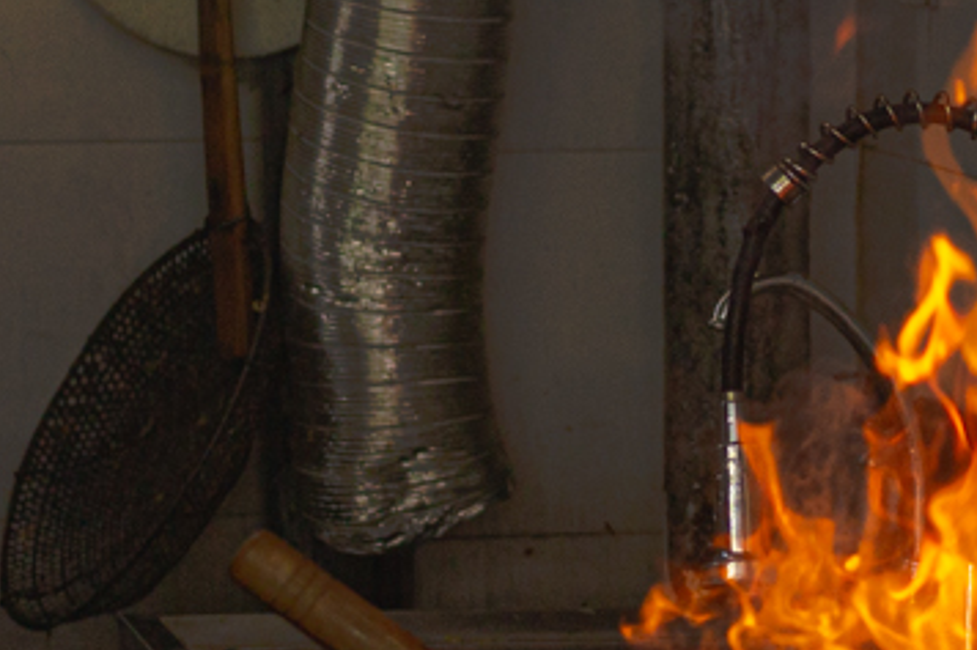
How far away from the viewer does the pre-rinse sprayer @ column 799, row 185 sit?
~2.40 metres
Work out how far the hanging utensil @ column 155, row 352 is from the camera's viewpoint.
~3.25 metres
